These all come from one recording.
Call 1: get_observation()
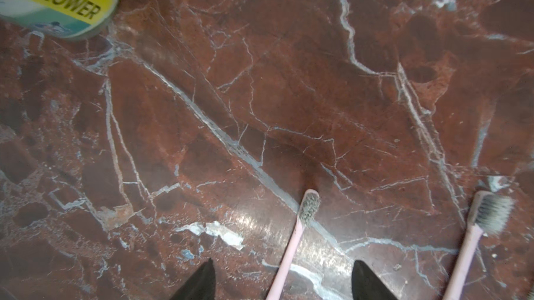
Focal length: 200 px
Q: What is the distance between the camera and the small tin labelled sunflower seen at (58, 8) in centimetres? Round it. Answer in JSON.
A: {"answer_cm": 11}
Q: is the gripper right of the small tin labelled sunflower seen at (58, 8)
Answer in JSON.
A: {"answer": true}
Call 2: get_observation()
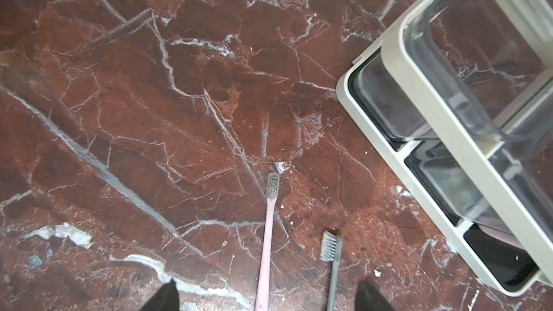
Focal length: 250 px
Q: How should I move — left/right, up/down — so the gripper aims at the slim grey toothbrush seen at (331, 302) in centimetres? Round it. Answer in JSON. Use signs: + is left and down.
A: {"left_cm": -6, "down_cm": 12}
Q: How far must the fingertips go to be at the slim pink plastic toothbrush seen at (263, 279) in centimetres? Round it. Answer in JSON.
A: {"answer_cm": 13}
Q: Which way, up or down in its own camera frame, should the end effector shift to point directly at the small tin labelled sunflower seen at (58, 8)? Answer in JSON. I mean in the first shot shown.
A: {"answer": "up"}
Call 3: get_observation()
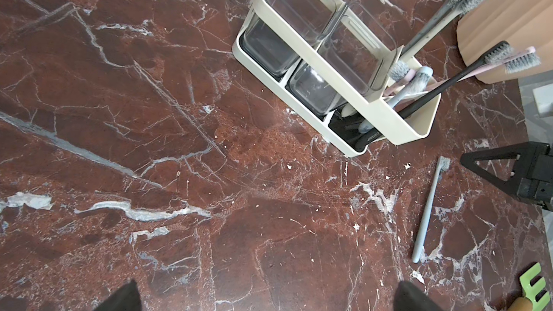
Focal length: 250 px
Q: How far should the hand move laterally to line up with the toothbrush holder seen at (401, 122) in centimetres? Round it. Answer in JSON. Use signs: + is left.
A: {"left_cm": -14}
